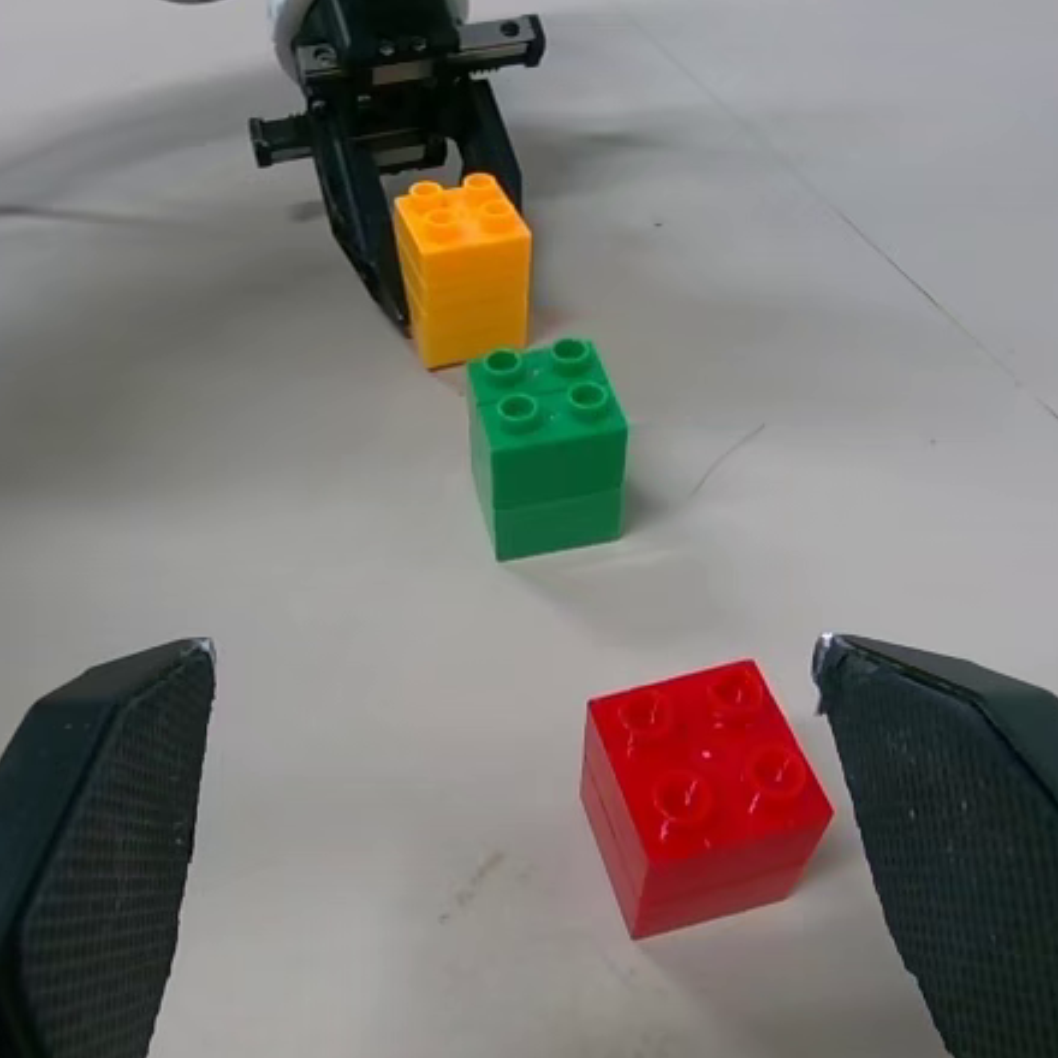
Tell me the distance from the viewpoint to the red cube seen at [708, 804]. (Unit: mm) Roughly 141mm from the viewpoint.
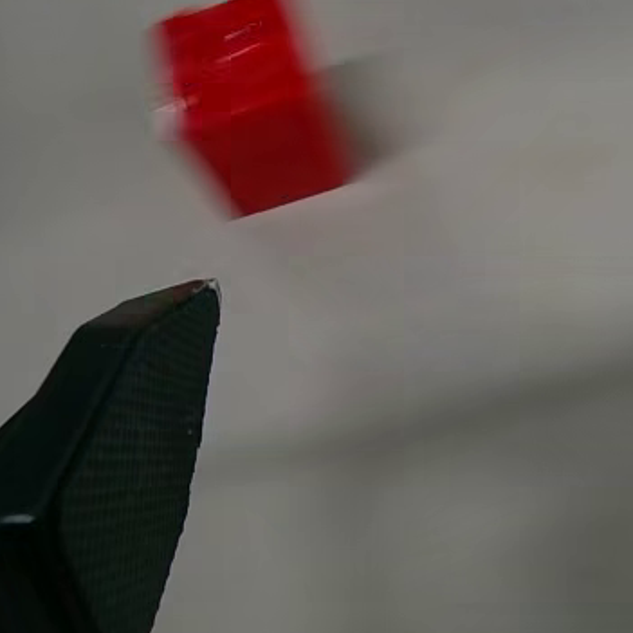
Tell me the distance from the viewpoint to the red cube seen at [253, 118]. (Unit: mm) Roughly 135mm from the viewpoint.
